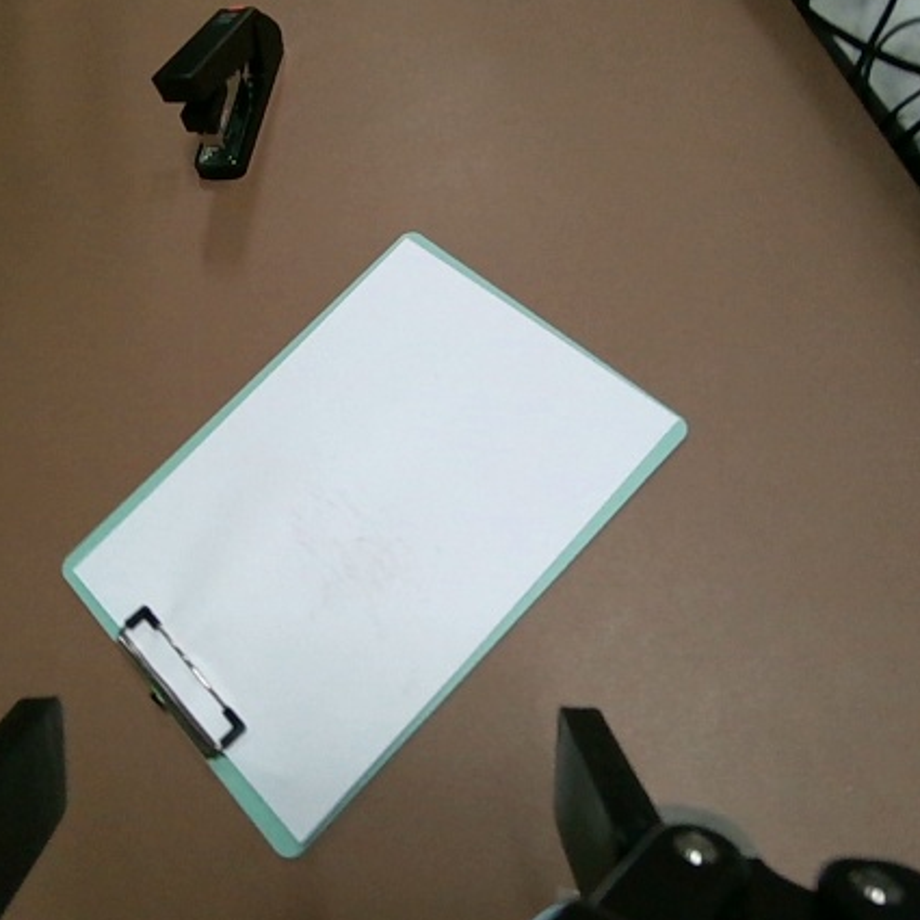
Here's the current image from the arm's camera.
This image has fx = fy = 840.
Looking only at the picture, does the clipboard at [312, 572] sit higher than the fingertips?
yes

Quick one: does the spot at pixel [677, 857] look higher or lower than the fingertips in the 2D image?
lower

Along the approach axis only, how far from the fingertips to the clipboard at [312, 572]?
300 mm

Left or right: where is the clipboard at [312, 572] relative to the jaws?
left

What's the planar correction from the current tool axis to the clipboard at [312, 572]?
20 mm left; 61 mm down

